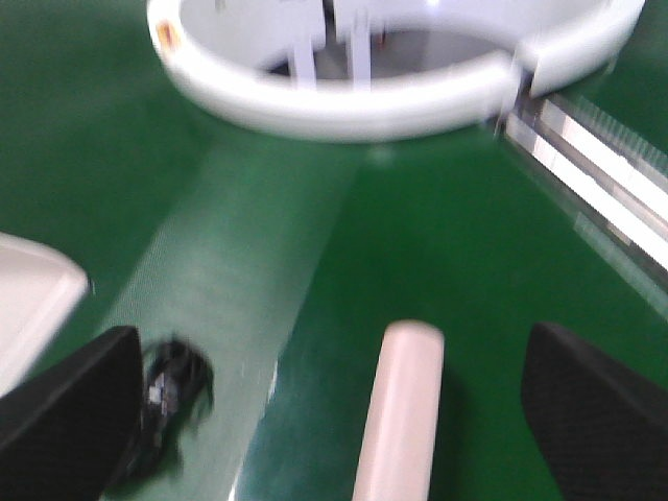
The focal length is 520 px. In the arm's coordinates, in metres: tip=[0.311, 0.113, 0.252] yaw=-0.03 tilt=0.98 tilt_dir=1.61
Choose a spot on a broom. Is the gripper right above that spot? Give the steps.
Broom: pixel (402, 407)
Going straight down, the gripper lands at: (359, 491)
Offset right in the picture ~ 0.025 m
Offset up in the picture ~ 0.043 m
Picture right, in the arm's axes = (cos(yaw), sin(yaw)) = (cos(-0.03), sin(-0.03)) = (1.000, -0.030)
Picture up, in the arm's axes = (-sin(yaw), cos(yaw)) = (0.030, 1.000)
Move = offset right * picture right + offset up * picture up = 0.025 * (1.000, -0.030) + 0.043 * (0.030, 1.000) = (0.026, 0.042) m
Target = tip + move = (0.311, 0.113) + (0.026, 0.042) = (0.337, 0.155) m
Distance to move = sqrt(0.026**2 + 0.042**2) = 0.049 m
Lined up (within 0.02 m)? 0.049 >= 0.02, so no
